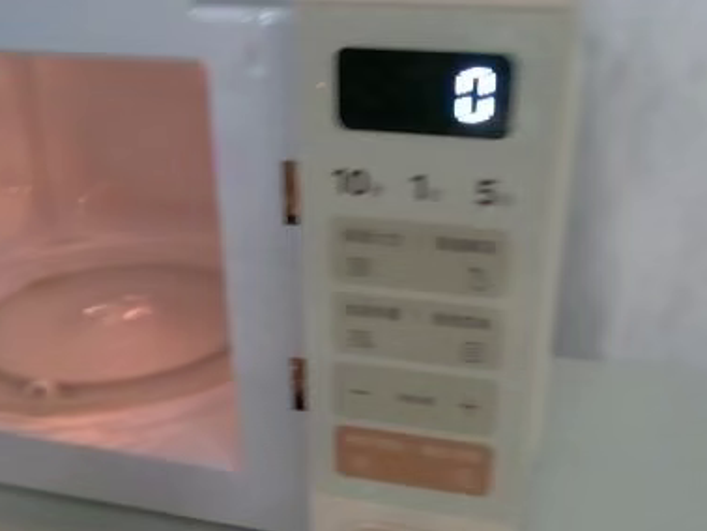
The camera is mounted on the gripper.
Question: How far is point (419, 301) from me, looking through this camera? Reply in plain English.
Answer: 24.3 cm.

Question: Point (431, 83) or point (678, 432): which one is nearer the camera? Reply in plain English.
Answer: It looks like point (431, 83) is nearer.

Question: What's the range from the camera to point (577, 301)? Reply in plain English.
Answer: About 59.9 cm from the camera.

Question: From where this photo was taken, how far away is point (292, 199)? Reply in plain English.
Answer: Depth: 24.4 cm.

